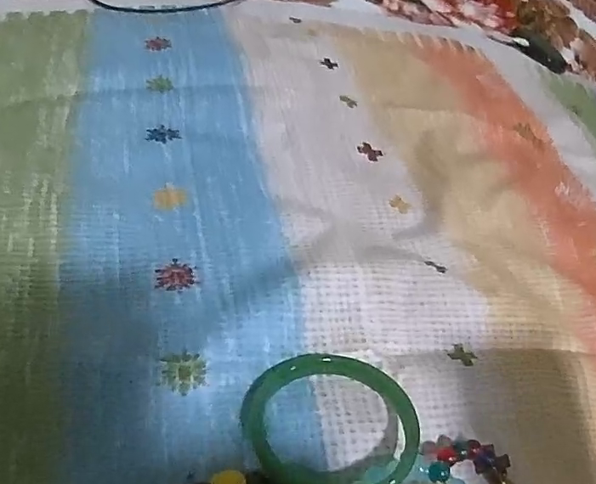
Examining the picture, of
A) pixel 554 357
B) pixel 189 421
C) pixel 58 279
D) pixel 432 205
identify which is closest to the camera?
pixel 189 421

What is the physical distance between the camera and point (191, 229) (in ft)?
0.92

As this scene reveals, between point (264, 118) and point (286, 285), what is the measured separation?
0.495ft

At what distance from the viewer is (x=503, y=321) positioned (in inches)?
11.22

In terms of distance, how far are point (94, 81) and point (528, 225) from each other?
0.33 m

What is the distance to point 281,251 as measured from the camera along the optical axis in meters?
0.28

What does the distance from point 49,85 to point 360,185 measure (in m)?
0.23

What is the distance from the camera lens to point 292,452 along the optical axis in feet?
0.68

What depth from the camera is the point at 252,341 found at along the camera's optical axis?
9.36 inches

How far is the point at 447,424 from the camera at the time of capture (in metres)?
0.23

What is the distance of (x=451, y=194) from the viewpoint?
0.35 meters

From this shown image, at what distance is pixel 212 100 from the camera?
36.7cm

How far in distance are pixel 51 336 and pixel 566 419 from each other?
274mm

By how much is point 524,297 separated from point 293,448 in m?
0.18

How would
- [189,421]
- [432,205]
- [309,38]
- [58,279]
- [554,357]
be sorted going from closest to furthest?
1. [189,421]
2. [58,279]
3. [554,357]
4. [432,205]
5. [309,38]

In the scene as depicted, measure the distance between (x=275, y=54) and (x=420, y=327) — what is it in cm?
27.8

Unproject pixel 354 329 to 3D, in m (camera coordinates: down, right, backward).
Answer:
(0.042, 0.028, -0.255)

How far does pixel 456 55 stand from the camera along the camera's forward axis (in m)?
0.55

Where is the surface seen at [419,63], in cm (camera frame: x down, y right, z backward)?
(-18.4, 12.6, -49.9)

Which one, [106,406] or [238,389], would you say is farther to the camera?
[238,389]

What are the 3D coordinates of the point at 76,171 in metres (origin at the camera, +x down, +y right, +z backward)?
(-0.047, -0.128, -0.292)

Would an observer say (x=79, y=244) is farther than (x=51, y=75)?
No

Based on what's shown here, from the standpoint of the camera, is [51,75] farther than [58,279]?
Yes
